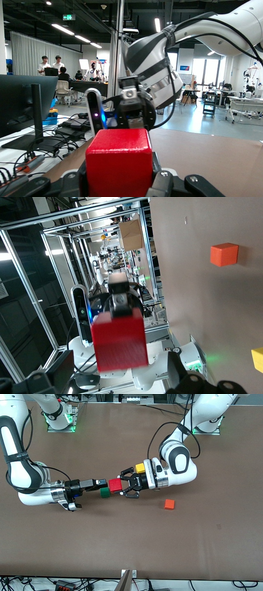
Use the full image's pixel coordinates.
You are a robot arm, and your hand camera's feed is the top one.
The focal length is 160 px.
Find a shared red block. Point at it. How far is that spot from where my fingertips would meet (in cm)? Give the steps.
Where the fingertips would meet: at (122, 160), depth ≈ 16.4 cm
Shared red block: at (118, 166), depth ≈ 11.1 cm
Forward = object depth - fingertip depth = 11.1 - 16.4 = -5.3 cm
Right of the fingertips ≈ 0.0 cm
Down from the fingertips ≈ -1.6 cm
Straight-line distance = √(forward² + right² + down²) = √((-5.3)² + 0.0² + (-1.6)²) = 5.5 cm
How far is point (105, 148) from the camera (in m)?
0.115
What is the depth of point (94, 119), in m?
0.287
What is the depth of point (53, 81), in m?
1.065
